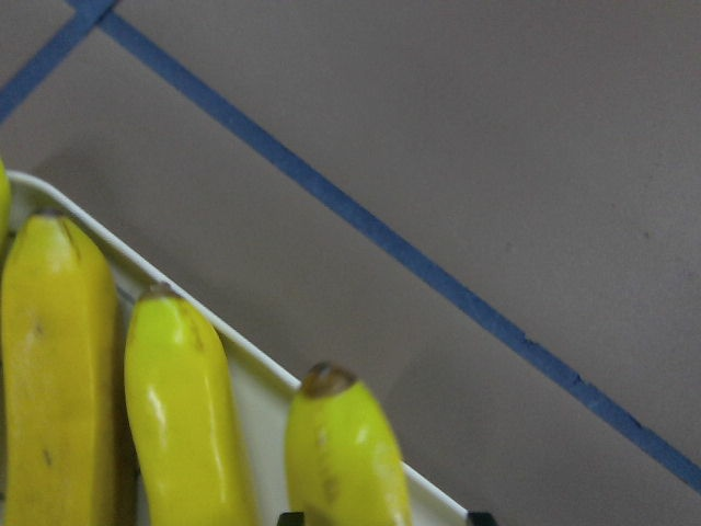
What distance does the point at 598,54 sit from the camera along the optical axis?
10.26 inches

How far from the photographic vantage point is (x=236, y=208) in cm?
22.0

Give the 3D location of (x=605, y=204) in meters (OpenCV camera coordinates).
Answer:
(0.124, -0.030, 0.248)

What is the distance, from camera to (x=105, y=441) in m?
0.167

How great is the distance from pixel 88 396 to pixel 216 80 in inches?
5.60

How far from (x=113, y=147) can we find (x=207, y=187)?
0.140 feet

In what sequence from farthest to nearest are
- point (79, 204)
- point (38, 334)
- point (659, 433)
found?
point (659, 433) > point (79, 204) > point (38, 334)

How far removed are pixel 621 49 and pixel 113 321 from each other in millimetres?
273

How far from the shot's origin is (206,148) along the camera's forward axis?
222 mm

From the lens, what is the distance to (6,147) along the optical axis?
0.209 meters

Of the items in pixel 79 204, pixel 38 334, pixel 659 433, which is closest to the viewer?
pixel 38 334

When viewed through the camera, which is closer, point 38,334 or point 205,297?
point 38,334

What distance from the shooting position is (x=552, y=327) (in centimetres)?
23.4

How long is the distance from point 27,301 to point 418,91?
0.184 m

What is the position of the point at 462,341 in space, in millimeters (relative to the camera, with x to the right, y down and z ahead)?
(50, 33, 226)

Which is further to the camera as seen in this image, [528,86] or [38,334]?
[528,86]

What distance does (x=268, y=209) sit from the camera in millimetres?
222

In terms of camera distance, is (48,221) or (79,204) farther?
(79,204)

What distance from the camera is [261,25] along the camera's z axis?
23.5 cm

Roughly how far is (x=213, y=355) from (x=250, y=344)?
2.4 centimetres

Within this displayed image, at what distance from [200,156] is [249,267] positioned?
5.3cm

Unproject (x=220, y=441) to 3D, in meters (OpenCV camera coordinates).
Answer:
(-0.044, 0.059, 0.173)

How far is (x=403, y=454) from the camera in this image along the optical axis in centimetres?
21.5
